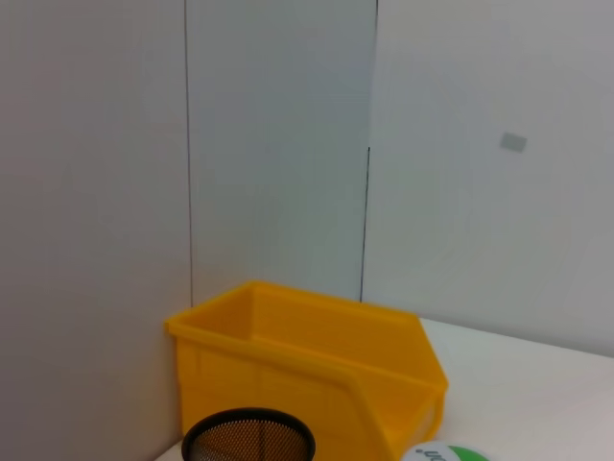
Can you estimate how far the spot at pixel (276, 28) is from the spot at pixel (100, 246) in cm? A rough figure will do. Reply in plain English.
I get 30 centimetres.

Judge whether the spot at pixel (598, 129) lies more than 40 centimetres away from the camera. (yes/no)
Yes

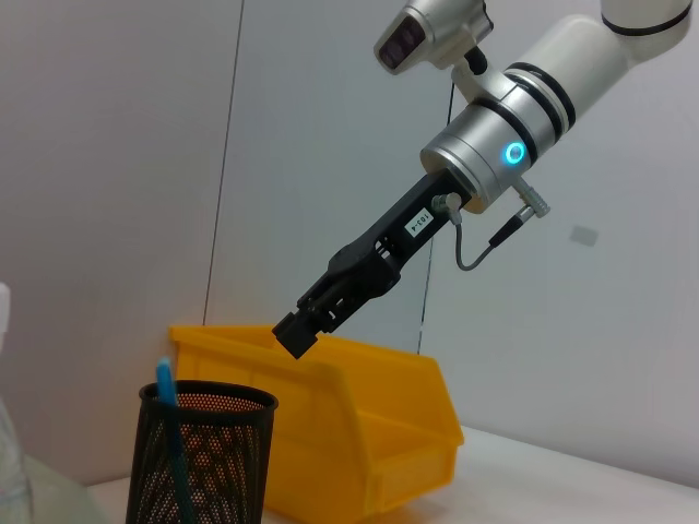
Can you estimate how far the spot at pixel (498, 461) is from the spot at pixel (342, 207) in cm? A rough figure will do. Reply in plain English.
I get 33 centimetres.

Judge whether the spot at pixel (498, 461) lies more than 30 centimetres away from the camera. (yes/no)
Yes

